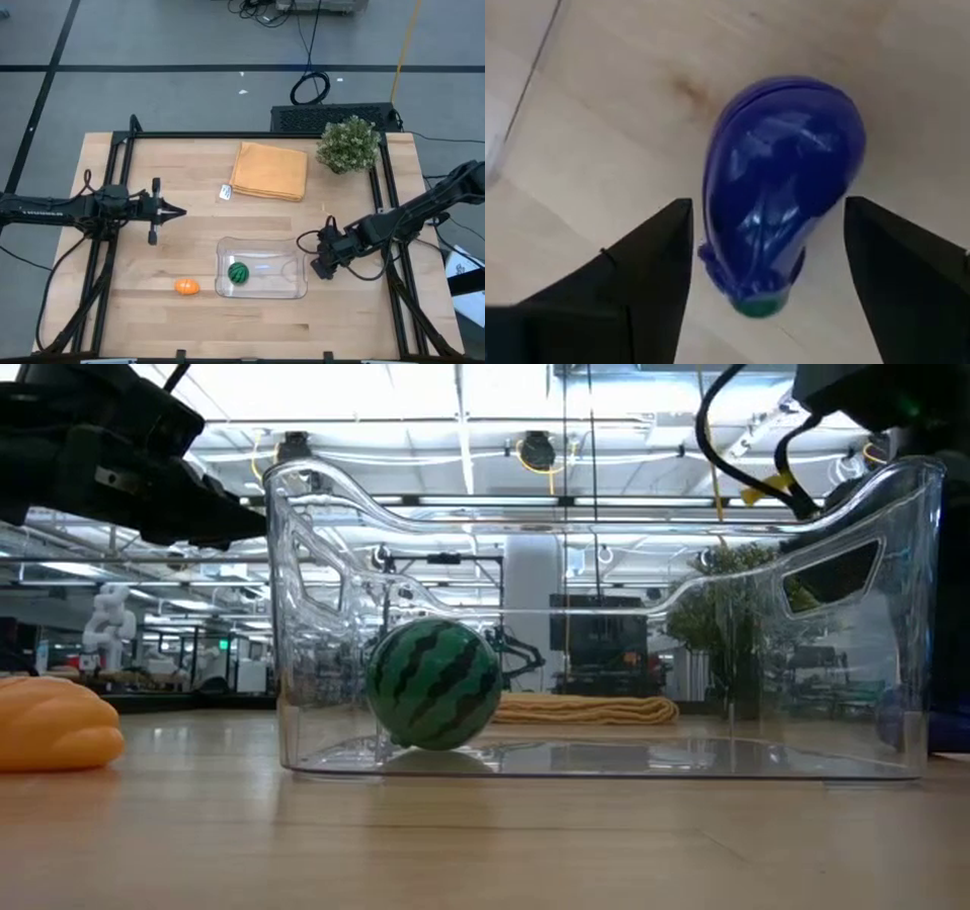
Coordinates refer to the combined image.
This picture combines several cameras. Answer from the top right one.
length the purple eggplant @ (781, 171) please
close to 57mm
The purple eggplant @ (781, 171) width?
Roughly 31mm.
